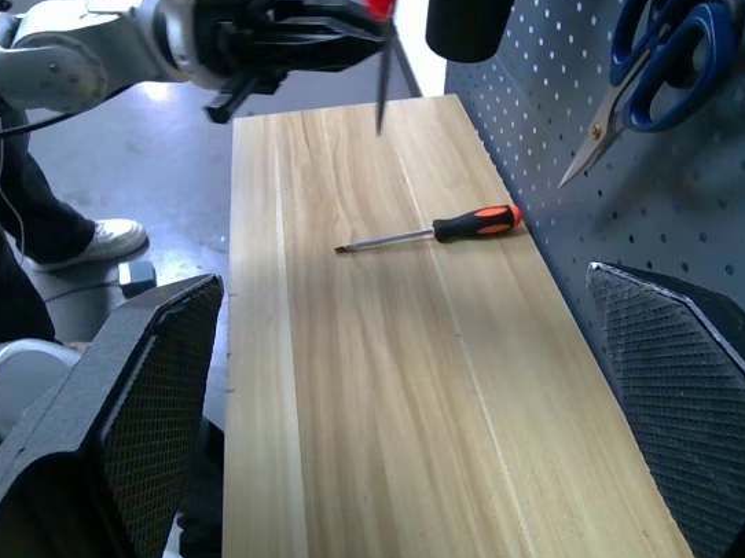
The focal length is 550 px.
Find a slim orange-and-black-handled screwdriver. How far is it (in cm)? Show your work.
Position in the image: (484, 223)
Edge pixels: (337, 252), (521, 215)
Size in the image = √((521 − 337)² + (252 − 215)²) = 188 px
Actual size ≈ 17.7 cm
Depth = focal length × actual size / size in the image = 550 × 17.7 / 188 = 51.8 cm
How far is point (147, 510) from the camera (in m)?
0.068
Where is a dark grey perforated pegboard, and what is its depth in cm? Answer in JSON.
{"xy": [698, 202], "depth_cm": 27.3}
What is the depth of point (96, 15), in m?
0.321
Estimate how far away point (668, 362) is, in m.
0.079
